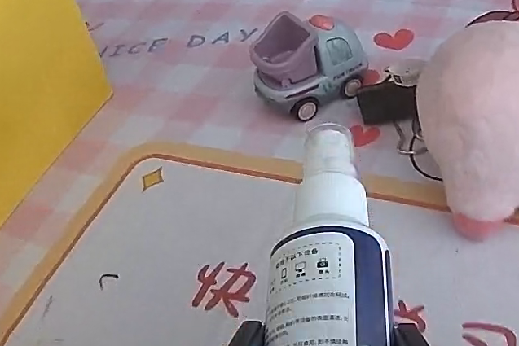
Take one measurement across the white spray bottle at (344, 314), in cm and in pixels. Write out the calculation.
Real span ≈ 2.9 cm
Endpoints: (264, 314), (392, 314)
Apparent span = 392 − 264 = 128 px
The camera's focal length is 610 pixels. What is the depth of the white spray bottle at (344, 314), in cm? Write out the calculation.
Depth = focal length × real span / apparent span = 610 × 2.9 / 128 = 13.8 cm
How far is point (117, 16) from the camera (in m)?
0.461
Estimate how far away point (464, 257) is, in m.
0.250
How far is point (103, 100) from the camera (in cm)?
37.3
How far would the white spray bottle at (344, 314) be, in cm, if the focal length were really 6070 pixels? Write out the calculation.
Depth = focal length × real span / apparent span = 6070 × 2.9 / 128 = 137.5 cm
